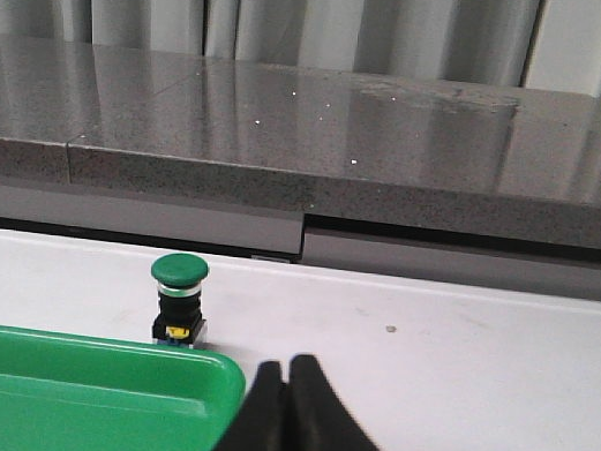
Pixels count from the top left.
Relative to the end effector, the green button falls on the left.
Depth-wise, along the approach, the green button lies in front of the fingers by 24.9 cm.
